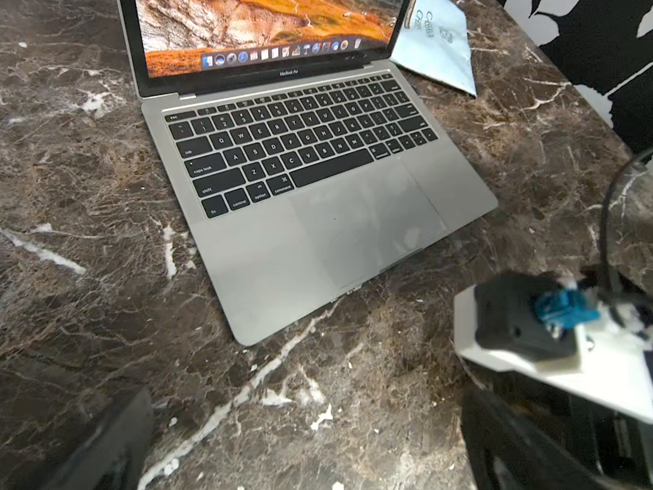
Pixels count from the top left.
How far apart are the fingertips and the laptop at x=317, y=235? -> Distance is 18.8 cm.
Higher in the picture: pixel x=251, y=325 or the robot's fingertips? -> Pixel x=251, y=325 is higher in the picture.
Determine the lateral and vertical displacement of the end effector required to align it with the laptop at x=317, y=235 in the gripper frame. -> Shift 1.0 cm right and 5.2 cm down.
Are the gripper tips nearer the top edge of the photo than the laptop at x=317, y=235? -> No.
